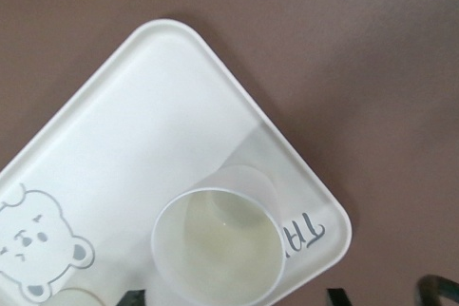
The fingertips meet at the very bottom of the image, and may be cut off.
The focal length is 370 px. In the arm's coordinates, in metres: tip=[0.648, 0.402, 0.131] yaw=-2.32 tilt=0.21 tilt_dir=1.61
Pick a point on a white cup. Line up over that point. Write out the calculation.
White cup: pixel (218, 244)
Going straight down, the gripper lands at: (268, 200)
Offset right in the picture ~ -0.037 m
Offset up in the picture ~ -0.032 m
Picture right, in the arm's axes = (cos(yaw), sin(yaw)) = (cos(-2.32), sin(-2.32)) = (-0.681, -0.732)
Picture up, in the arm's axes = (-sin(yaw), cos(yaw)) = (0.732, -0.681)
Move = offset right * picture right + offset up * picture up = -0.037 * (-0.681, -0.732) + (-0.032) * (0.732, -0.681) = (0.002, 0.049) m
New position = tip + move = (0.648, 0.402) + (0.002, 0.049) = (0.650, 0.451) m
Length of the move = sqrt(0.002**2 + 0.049**2) = 0.049 m
Lined up to begin with (within 0.02 m)? 0.049 >= 0.02, so no
